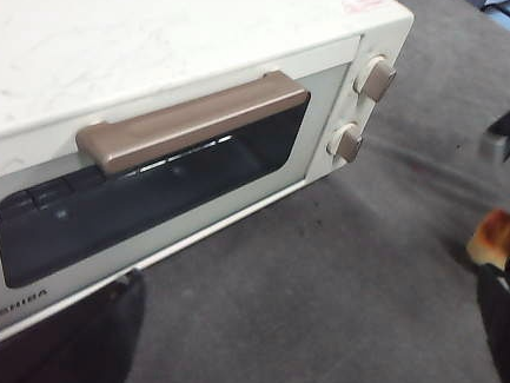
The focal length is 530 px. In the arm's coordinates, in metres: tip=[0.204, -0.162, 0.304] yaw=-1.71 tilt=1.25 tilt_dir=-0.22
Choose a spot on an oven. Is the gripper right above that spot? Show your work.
Oven: pixel (139, 12)
Spot straight below the gripper: below the image
Error right in the image ≈ -0.093 m
Error up in the image ≈ 0.226 m
Image right, in the arm's axes = (cos(yaw), sin(yaw)) = (cos(-1.71), sin(-1.71)) = (-0.139, -0.990)
Image up, in the arm's axes = (-sin(yaw), cos(yaw)) = (0.990, -0.139)
Move = error right × image right + error up × image up = -0.093 × (-0.139, -0.990) + 0.226 × (0.990, -0.139) = (0.237, 0.061) m
Target = tip + move = (0.204, -0.162) + (0.237, 0.061) = (0.441, -0.101) m
Distance to move = √(0.237² + 0.061²) = 0.245 m
Lined up (within 0.02 m)? 0.245 ≥ 0.02, so no
